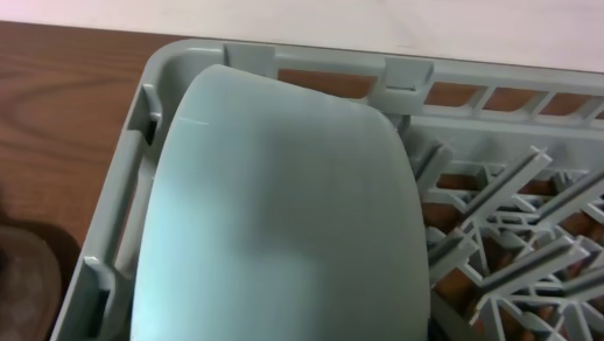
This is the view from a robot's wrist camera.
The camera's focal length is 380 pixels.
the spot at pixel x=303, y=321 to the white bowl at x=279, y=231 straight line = 1.6 centimetres
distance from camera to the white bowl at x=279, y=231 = 6.7 centimetres
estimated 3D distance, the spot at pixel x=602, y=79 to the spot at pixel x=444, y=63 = 9.8 centimetres
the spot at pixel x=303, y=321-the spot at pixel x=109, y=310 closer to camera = the spot at pixel x=303, y=321
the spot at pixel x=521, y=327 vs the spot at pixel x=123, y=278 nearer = the spot at pixel x=123, y=278
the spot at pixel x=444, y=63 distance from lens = 22.6 centimetres
